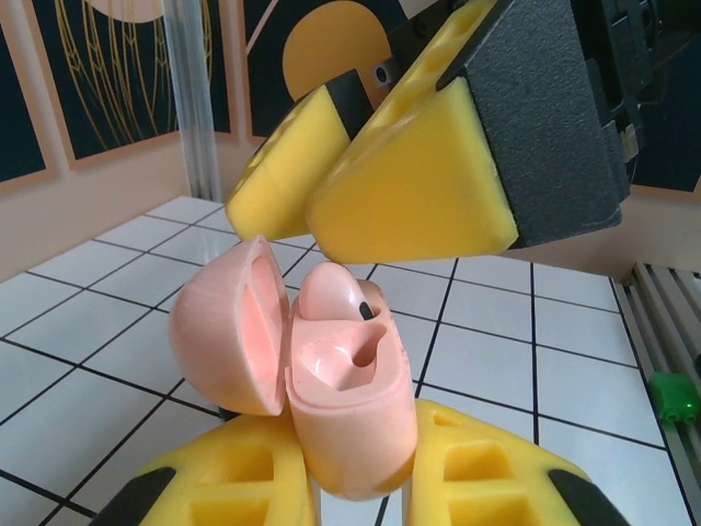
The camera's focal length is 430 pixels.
> Which way must the camera pan, left or right, for the lid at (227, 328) to leave the frame without ever passing the middle?
A) right B) left
A)
> Which vertical edge of the picture, right or left, is furthest from the lid?
A) left B) right
B)
